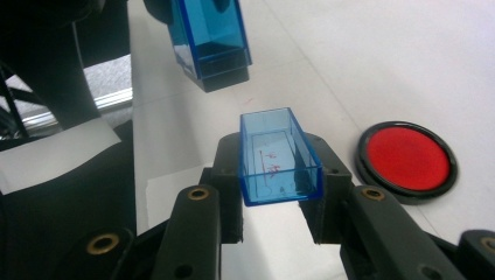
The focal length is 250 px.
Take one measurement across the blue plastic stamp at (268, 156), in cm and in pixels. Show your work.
Physical size ≈ 2.5 cm
Edges: (240, 160), (313, 151)
Apparent size = √((313 - 240)² + (160 - 151)²) = 74 px
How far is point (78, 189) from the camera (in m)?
0.23
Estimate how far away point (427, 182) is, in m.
0.18
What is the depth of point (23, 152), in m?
0.27
